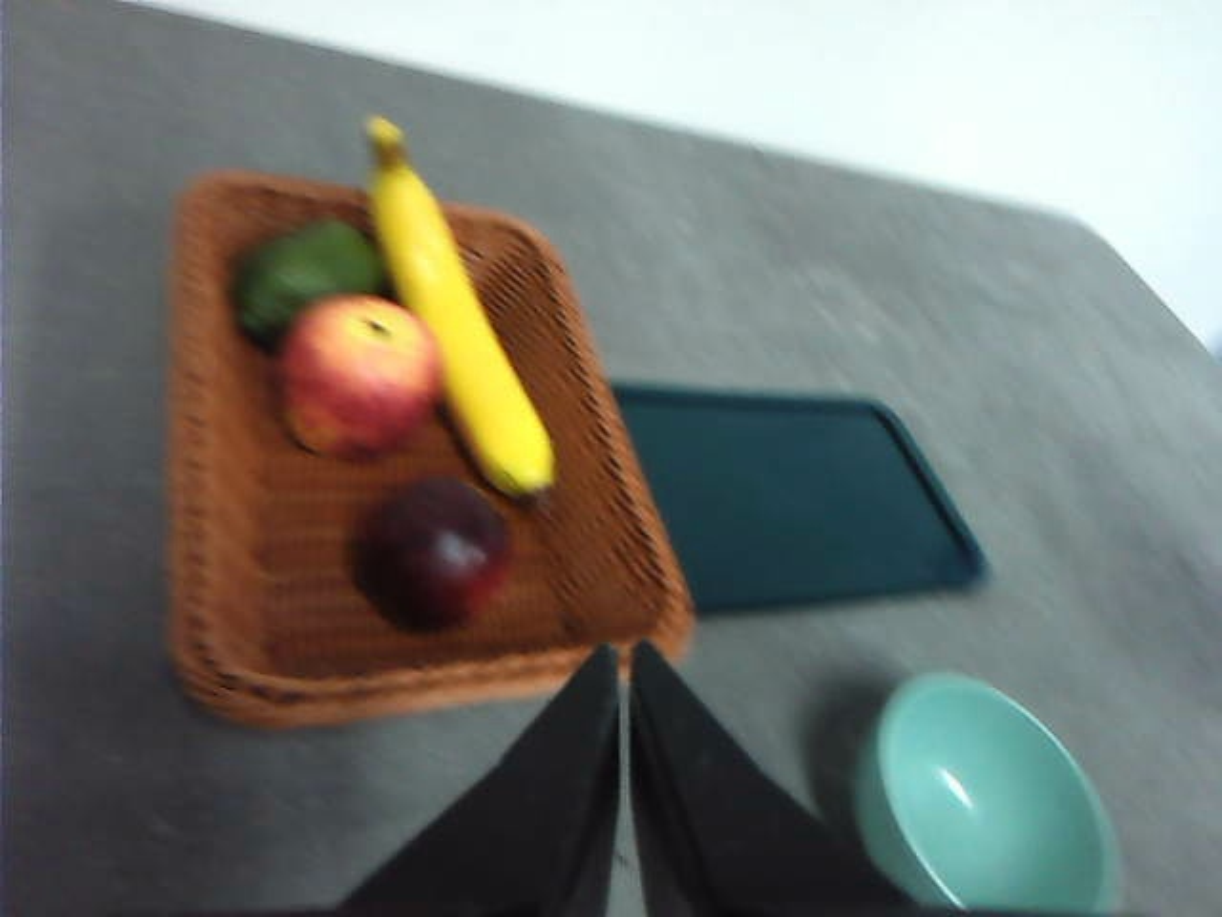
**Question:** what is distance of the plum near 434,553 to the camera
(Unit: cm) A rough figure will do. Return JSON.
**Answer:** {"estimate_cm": 34}

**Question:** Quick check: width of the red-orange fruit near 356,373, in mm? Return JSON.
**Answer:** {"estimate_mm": 67}

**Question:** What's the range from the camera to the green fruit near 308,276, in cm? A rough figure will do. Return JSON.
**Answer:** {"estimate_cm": 41}

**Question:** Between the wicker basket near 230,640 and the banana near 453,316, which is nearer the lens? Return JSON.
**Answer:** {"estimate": "wicker basket"}

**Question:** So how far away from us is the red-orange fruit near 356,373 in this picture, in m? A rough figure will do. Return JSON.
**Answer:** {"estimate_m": 0.37}

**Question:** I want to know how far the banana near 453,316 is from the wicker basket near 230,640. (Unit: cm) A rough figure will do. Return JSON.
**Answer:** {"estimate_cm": 20}

